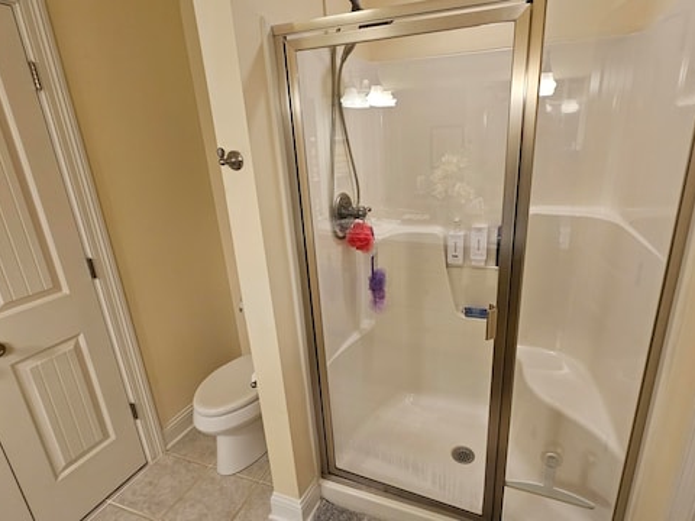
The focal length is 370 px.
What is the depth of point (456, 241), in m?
1.84
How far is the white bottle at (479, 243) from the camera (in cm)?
178.2
